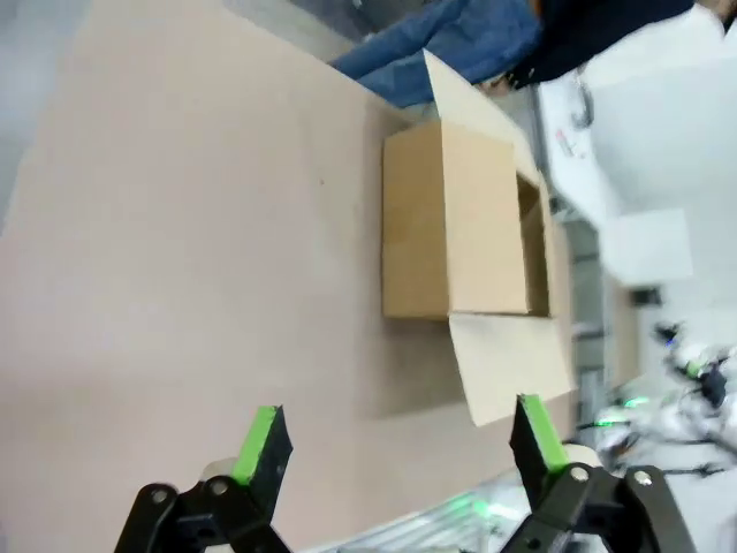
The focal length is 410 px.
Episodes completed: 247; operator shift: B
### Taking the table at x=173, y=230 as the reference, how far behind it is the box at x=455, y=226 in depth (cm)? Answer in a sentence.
Depth difference is 13.3 cm.

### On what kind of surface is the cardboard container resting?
It is resting on a plain, pale pinkish-beige tabletop.

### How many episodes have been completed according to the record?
According to the record, 247 episodes have been completed.

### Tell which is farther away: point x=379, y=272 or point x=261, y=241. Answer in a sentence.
Point x=379, y=272 is farther.

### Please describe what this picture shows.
An open cardboard box rests on a plain, pale surface in front of two black gripper fingers with green strips, with a person in blue trousers and a cluttered room in the background.

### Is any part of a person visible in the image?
Yes, partly visible.

